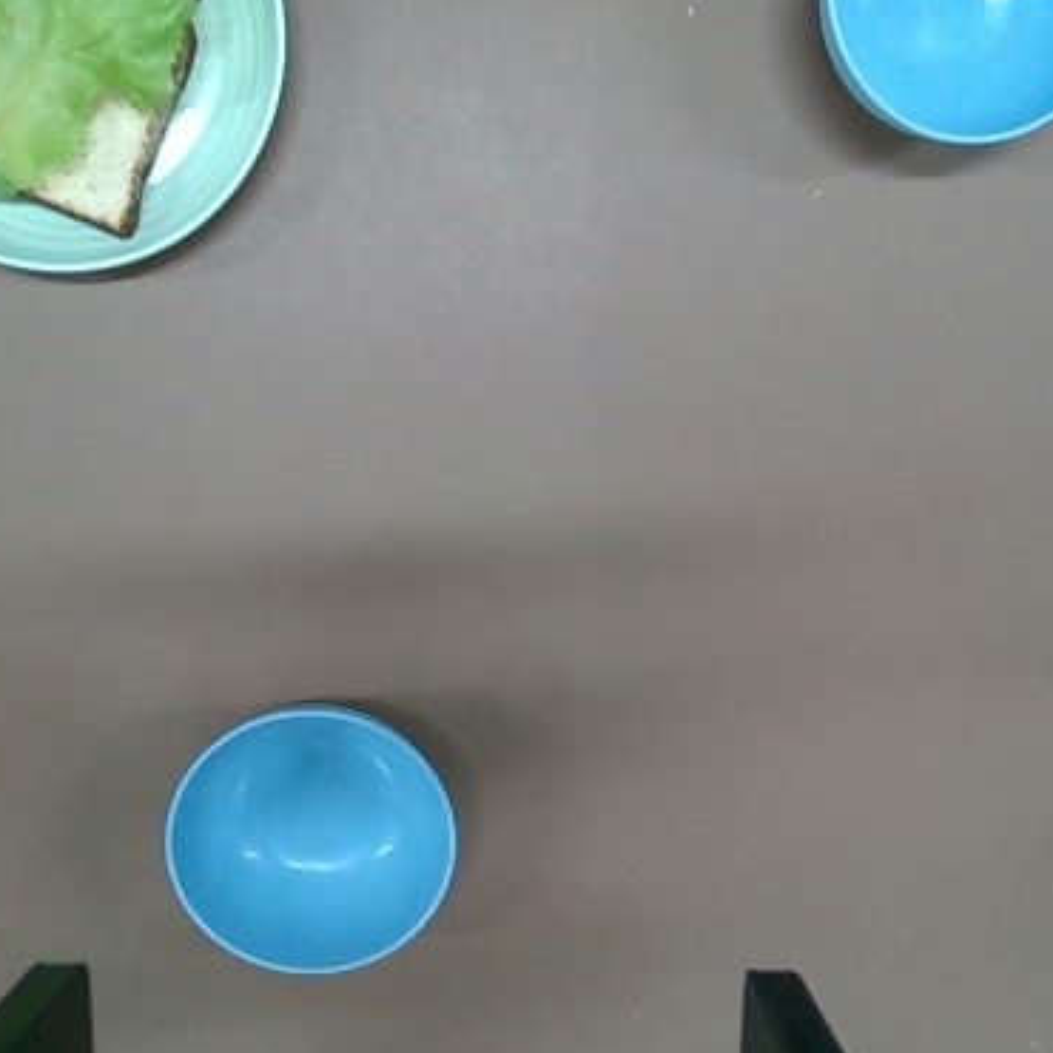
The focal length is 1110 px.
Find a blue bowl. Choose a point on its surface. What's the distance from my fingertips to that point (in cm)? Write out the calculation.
Where the fingertips would meet: pixel (423, 993), depth ≈ 16.4 cm
Blue bowl: pixel (308, 826), depth ≈ 56.1 cm
Forward = object depth - fingertip depth = 56.1 - 16.4 = 39.7 cm
Right of the fingertips ≈ -8.3 cm
Down from the fingertips ≈ 6.5 cm
Distance = sqrt(forward^2 + right^2 + down^2) = sqrt(39.7^2 + (-8.3)^2 + 6.5^2) = 41.1 cm
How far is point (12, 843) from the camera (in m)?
0.56
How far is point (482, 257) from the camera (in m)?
0.51
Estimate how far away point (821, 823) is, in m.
0.59
